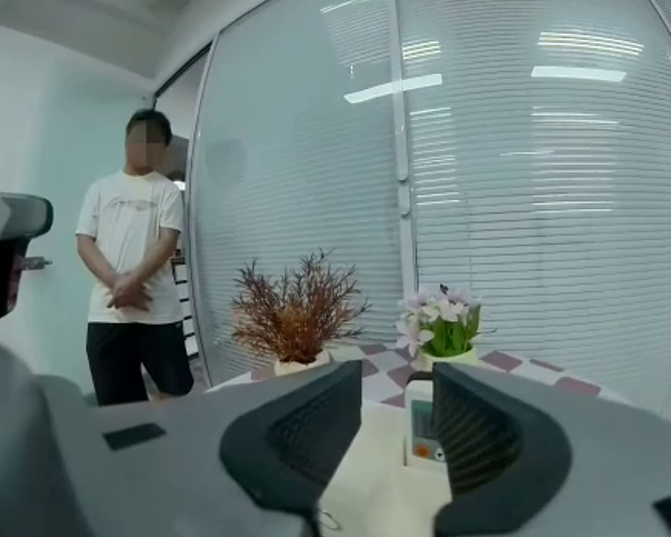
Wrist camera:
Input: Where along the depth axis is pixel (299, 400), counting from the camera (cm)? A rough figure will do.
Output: ~8 centimetres.
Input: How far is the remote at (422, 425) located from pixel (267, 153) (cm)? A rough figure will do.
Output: ~93 centimetres.
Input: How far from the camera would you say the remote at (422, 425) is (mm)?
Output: ~162 millimetres.
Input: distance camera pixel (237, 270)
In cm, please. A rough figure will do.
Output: ~97 centimetres.
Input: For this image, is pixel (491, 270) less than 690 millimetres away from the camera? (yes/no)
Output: Yes.
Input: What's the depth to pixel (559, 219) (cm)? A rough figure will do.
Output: ~39 centimetres.
